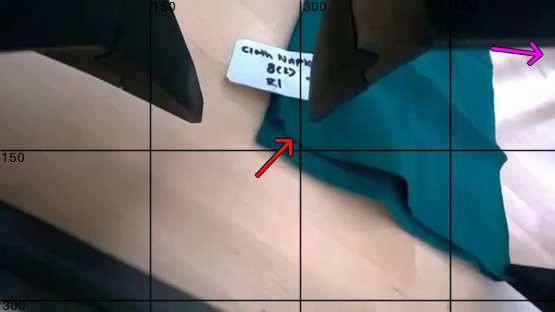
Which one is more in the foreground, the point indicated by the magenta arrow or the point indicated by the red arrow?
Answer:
point indicated by the red arrow
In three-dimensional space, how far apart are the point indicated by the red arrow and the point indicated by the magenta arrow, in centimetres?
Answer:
54.7
